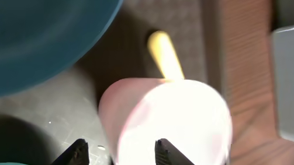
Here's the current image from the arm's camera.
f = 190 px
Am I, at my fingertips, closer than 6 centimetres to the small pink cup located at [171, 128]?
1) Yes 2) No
1) Yes
